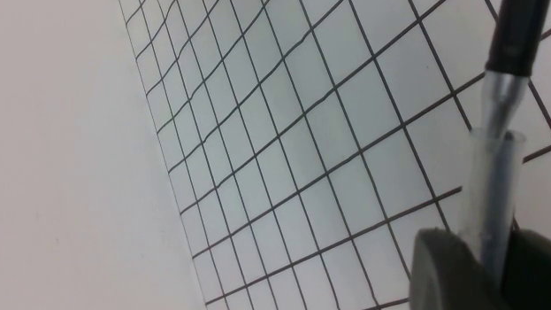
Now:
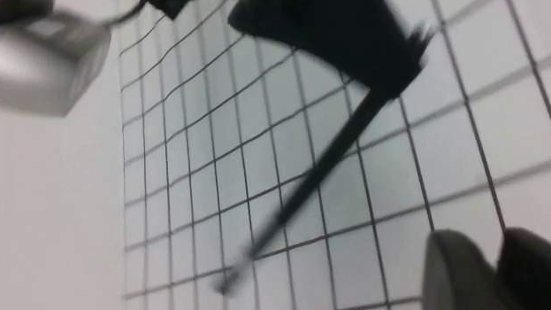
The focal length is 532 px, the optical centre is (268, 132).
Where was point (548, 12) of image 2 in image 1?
out of view
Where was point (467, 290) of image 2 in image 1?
on the gripper
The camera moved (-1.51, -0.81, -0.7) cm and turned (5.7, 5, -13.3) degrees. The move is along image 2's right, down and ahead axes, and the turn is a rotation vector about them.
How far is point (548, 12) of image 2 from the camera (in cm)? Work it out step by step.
Same point in image 1: out of view, so can't triangulate
Estimated depth ≈ 35.5 cm
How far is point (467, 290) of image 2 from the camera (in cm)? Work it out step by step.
Same point in image 1: it moves with the camera, so can't triangulate
Estimated depth ≈ 8.4 cm
